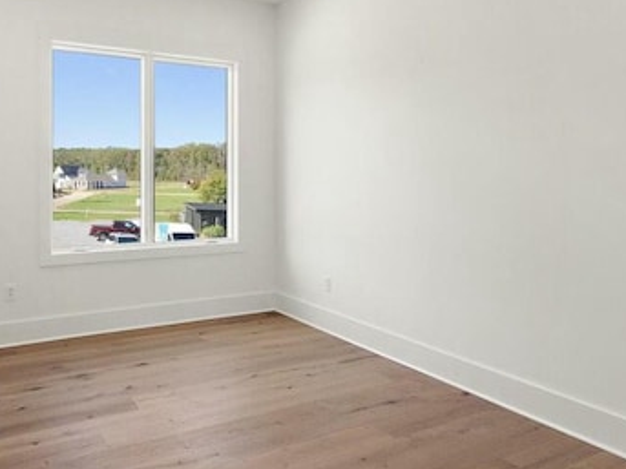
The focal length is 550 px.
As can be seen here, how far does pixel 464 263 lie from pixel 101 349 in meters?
2.51

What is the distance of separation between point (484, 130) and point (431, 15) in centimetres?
85

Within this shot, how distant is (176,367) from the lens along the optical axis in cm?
357

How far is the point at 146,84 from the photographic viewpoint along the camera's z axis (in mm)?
4343

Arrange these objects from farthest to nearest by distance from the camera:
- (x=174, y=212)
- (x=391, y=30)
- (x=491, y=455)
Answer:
(x=174, y=212) → (x=391, y=30) → (x=491, y=455)

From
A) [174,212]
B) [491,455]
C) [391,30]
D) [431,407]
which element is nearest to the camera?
[491,455]

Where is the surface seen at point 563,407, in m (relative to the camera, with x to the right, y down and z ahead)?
(1.21, 0.84, 3.02)

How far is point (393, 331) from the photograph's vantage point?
397 centimetres

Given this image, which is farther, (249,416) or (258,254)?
(258,254)

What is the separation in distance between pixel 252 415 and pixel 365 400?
26.3 inches

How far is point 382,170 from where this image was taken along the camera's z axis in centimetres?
396

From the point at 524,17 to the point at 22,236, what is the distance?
3.54 m

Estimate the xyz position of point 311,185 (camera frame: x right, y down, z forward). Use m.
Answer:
(-0.03, -0.43, 4.65)

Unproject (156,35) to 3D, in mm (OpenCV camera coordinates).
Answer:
(-1291, -1636, 4235)

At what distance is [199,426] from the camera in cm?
281

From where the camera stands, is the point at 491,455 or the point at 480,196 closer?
the point at 491,455

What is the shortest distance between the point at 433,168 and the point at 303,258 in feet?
5.28

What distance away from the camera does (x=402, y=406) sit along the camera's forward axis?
3207 millimetres

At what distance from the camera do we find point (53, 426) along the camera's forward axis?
270cm

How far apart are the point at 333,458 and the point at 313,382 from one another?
895mm

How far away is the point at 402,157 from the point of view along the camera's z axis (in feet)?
12.5

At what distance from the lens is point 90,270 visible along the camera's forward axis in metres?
4.14
